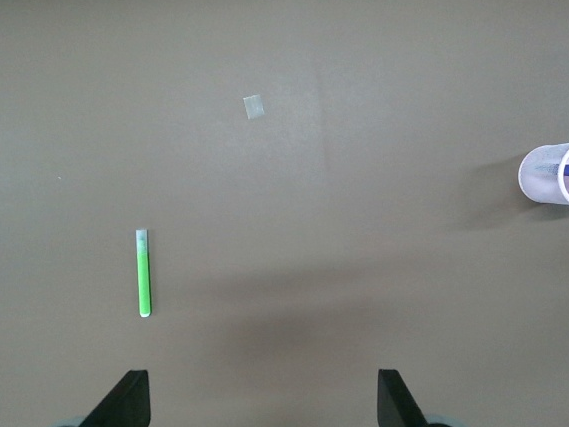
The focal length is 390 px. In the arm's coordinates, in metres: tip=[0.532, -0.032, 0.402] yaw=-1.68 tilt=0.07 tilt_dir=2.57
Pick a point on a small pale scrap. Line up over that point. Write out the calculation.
Small pale scrap: pixel (253, 104)
Spot straight below the gripper: (290, 232)
Gap right in the image ≈ -0.049 m
Gap up in the image ≈ 0.181 m
Image right, in the arm's axes = (cos(yaw), sin(yaw)) = (cos(-1.68), sin(-1.68)) = (-0.109, -0.994)
Image up, in the arm's axes = (-sin(yaw), cos(yaw)) = (0.994, -0.109)
Move = gap right × image right + gap up × image up = -0.049 × (-0.109, -0.994) + 0.181 × (0.994, -0.109) = (0.185, 0.029) m
Goal = tip + move = (0.532, -0.032) + (0.185, 0.029) = (0.717, -0.003) m
Distance to move = √(0.185² + 0.029²) = 0.187 m
Lined up before moving (within 0.02 m)? 0.187 ≥ 0.02, so no
